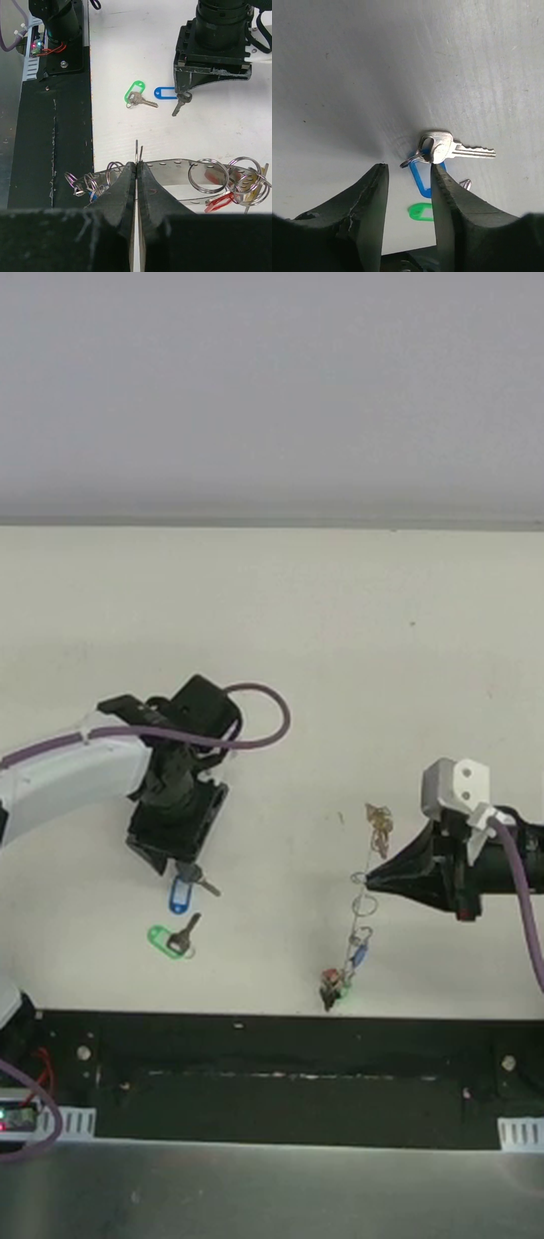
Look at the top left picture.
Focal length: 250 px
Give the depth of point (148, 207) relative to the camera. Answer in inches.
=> 3.2 in
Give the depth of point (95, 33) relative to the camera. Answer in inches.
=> 19.4 in
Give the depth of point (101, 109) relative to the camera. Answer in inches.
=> 16.2 in
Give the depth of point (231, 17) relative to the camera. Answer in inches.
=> 10.4 in
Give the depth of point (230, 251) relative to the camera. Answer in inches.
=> 1.2 in
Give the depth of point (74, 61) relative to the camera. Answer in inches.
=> 17.9 in
